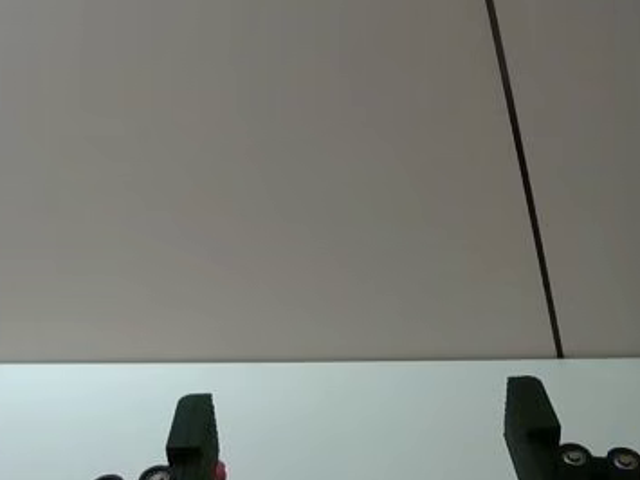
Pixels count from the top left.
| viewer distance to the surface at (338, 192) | 48.6 cm |
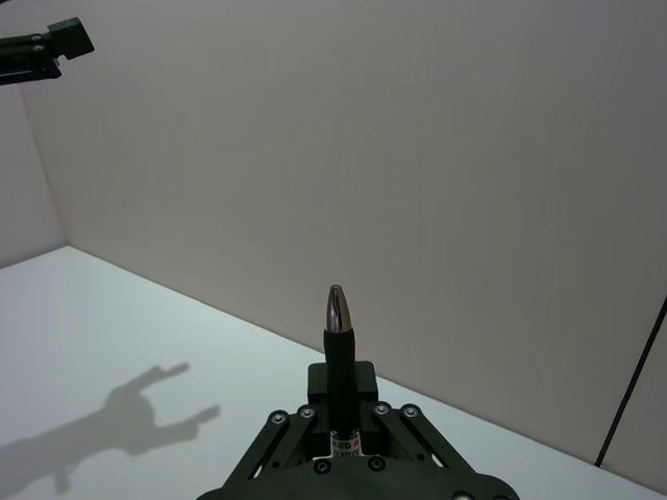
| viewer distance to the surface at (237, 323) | 63.2 cm |
